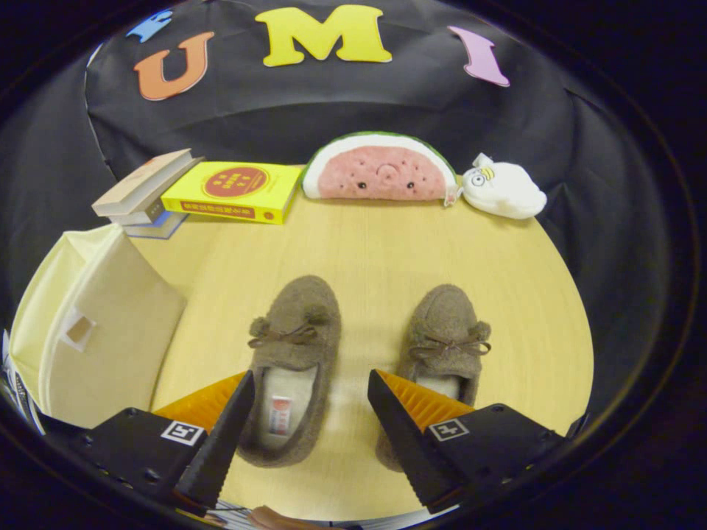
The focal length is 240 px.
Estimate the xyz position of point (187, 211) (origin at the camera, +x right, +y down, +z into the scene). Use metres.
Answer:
(-0.313, -0.122, 0.363)

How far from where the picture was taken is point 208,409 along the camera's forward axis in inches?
2.95

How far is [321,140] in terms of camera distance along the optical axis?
0.61 meters

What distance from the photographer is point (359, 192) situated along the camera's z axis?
42.4 centimetres

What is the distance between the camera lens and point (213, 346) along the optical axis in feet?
0.74

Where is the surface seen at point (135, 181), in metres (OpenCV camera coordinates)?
(-0.505, -0.240, 0.344)

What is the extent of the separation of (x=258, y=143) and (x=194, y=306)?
0.60 metres

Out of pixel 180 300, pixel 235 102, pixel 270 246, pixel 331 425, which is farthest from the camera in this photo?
pixel 235 102

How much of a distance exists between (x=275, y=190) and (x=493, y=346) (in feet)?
1.50

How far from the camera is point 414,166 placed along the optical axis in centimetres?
39.5

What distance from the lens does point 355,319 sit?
278 mm

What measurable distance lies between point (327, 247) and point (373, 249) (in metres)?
0.07

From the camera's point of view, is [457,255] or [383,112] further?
[383,112]

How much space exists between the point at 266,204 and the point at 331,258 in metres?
0.16

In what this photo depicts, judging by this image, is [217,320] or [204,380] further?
[217,320]

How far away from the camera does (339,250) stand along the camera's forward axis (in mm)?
364

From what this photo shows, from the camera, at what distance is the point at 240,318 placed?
0.26m
